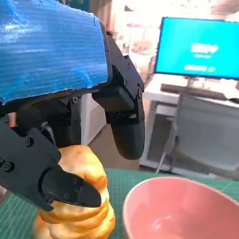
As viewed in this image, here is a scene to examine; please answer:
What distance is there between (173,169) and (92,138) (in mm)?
890

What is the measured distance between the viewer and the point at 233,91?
153.4cm

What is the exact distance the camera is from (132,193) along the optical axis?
29.1cm

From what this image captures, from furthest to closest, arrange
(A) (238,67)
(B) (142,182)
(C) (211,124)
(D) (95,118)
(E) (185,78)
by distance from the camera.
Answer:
1. (D) (95,118)
2. (E) (185,78)
3. (A) (238,67)
4. (C) (211,124)
5. (B) (142,182)

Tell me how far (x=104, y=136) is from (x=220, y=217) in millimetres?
1981

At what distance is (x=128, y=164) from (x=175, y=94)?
0.823 metres

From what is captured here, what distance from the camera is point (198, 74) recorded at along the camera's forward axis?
4.278ft

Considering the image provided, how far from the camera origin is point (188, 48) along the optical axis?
4.090 feet

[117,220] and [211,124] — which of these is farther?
[211,124]

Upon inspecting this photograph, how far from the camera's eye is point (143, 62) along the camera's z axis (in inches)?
143.23

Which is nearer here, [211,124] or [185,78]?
[211,124]

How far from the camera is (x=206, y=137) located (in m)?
1.113

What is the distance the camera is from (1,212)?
0.331 meters

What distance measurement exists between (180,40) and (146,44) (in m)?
2.640

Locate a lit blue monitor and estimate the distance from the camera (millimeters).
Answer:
(205, 47), 1243 millimeters

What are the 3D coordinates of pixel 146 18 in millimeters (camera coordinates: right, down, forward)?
(505, -1897, 3680)

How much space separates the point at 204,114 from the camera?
1068 millimetres

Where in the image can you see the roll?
(83, 220)

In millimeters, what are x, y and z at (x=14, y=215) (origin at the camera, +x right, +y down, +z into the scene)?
(-186, 170, 330)
